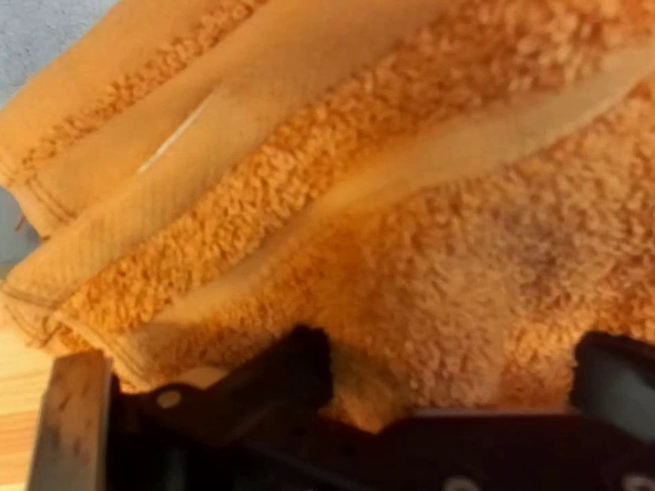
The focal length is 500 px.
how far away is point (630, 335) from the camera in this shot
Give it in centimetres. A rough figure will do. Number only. 11
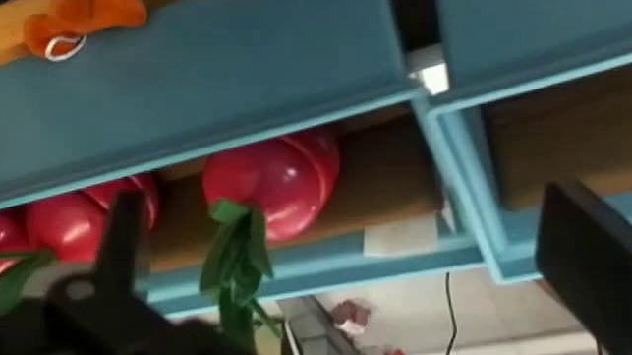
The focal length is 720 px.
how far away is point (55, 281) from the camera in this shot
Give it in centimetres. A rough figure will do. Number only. 11
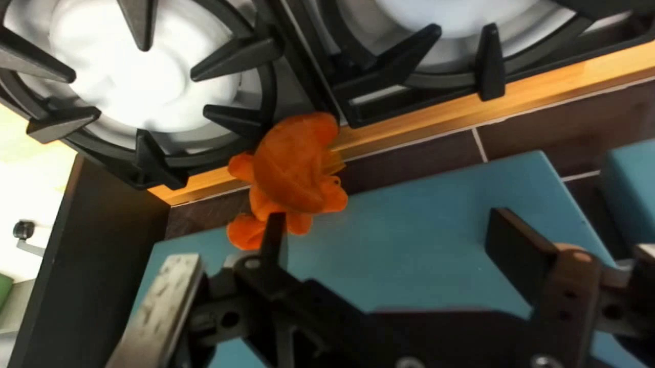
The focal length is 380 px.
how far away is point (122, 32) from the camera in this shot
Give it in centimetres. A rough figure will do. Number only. 14
